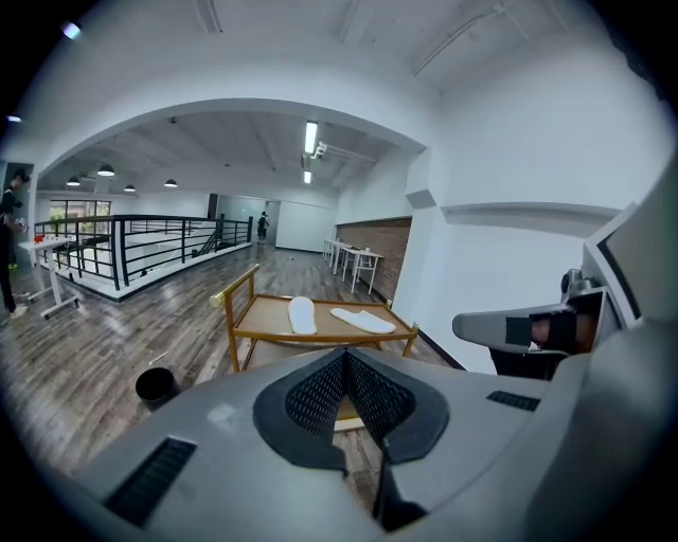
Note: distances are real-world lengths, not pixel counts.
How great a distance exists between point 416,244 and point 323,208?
15.422 feet

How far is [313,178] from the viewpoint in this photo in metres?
5.287

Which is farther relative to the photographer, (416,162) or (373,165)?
(373,165)

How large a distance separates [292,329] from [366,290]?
9.012 feet

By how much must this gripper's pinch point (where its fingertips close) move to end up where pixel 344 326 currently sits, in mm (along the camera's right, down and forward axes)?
(2, 152, 467)

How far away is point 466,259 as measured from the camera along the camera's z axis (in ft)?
4.255

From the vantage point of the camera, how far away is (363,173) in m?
3.819

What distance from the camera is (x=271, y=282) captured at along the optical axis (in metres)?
2.714

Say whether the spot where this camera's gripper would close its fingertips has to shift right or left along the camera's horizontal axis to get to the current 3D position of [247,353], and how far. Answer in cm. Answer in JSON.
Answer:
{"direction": "left", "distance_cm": 75.7}

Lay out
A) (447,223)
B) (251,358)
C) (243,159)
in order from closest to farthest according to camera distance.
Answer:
1. (251,358)
2. (447,223)
3. (243,159)

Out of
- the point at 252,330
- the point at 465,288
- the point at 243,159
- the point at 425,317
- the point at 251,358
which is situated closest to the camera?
the point at 252,330

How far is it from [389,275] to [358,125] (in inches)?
83.90

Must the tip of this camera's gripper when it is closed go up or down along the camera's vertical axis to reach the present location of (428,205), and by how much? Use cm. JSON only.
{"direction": "up", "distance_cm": 77.2}

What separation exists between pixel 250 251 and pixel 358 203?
151.62 inches

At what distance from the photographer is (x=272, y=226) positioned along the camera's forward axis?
17.891ft

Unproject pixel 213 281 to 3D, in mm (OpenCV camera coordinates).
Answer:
(-2094, 161, 2210)

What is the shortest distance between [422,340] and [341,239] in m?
4.589

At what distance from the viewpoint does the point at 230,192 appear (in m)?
4.604

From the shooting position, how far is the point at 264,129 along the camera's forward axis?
9.049 feet

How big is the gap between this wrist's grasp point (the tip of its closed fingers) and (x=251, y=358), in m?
0.685

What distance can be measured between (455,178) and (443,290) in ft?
3.793

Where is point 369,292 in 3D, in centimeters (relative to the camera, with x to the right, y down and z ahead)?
(50.8, 40.4, 296.1)

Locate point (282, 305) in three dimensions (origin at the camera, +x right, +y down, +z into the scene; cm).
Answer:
(-25.4, 14.6, 65.1)

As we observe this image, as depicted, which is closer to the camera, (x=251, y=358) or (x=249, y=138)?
(x=251, y=358)

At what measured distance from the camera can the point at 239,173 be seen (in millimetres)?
4532

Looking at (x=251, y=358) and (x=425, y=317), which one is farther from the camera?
(x=425, y=317)

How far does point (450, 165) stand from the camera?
1.300 meters
